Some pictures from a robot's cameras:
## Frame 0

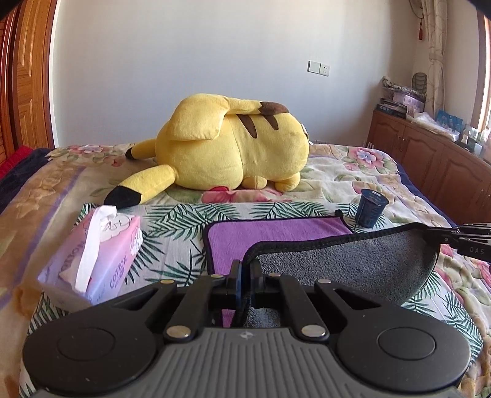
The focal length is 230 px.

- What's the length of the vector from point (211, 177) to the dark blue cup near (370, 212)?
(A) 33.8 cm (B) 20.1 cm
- (A)
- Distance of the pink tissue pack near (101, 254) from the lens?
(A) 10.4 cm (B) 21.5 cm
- (B)
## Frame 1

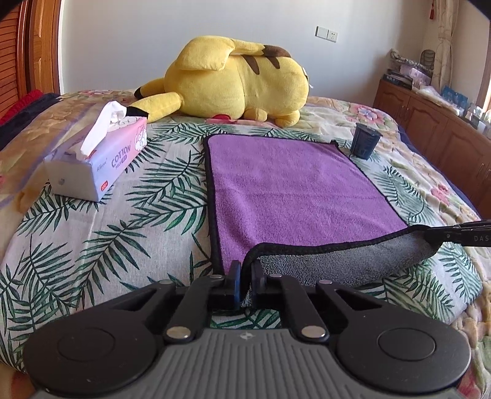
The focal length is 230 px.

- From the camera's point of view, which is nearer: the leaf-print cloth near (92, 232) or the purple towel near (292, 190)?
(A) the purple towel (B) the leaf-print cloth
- (B)
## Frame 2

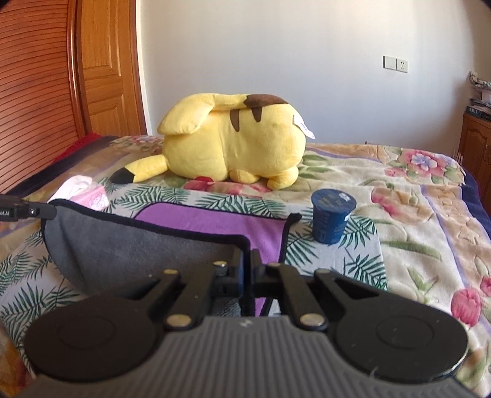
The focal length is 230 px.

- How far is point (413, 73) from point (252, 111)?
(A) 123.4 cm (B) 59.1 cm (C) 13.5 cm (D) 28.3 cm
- (A)
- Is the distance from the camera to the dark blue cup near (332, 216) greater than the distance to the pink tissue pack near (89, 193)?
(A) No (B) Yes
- (A)
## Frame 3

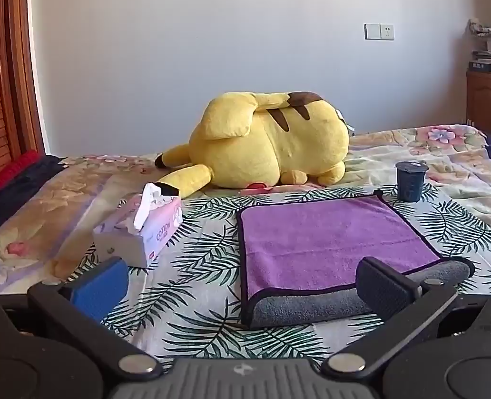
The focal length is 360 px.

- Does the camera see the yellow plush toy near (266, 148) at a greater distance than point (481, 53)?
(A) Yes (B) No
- (B)
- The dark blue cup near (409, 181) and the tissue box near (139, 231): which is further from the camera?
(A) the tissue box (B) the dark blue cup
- (B)
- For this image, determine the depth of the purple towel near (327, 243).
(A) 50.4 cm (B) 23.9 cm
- (A)
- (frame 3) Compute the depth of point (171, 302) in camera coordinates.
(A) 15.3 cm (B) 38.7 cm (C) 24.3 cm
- (B)
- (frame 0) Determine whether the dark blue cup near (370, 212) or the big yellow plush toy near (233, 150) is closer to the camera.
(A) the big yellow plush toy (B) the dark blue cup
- (B)
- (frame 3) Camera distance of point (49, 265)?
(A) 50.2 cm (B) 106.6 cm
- (A)
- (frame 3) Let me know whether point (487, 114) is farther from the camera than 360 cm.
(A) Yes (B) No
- (B)
